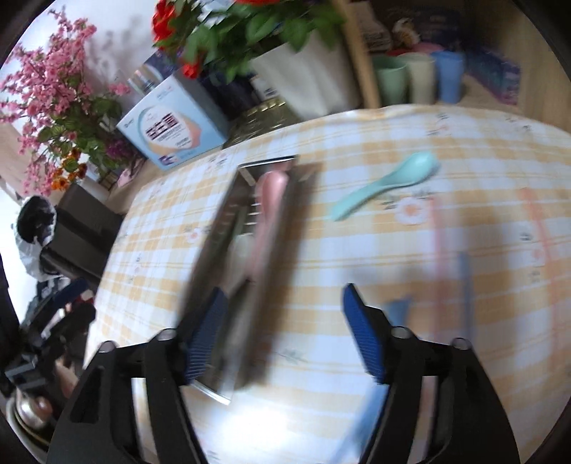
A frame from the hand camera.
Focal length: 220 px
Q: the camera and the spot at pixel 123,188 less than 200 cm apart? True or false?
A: True.
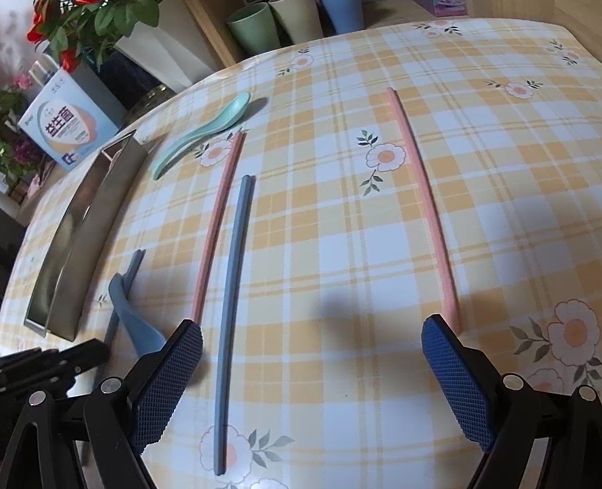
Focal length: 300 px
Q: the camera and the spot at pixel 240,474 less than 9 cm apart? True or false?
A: False.
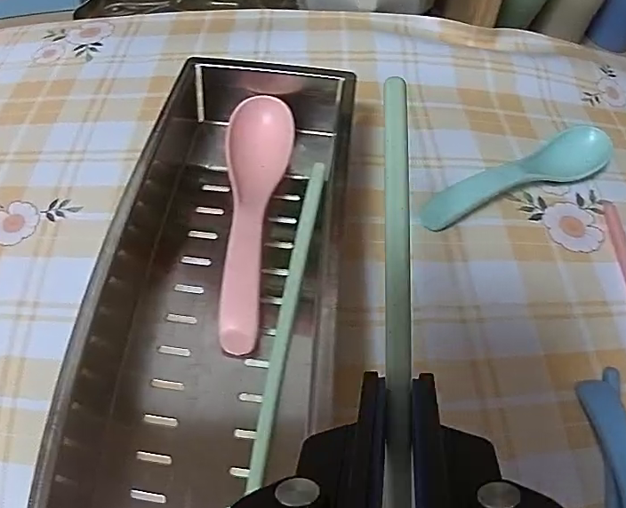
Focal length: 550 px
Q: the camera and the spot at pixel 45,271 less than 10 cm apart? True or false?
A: False.
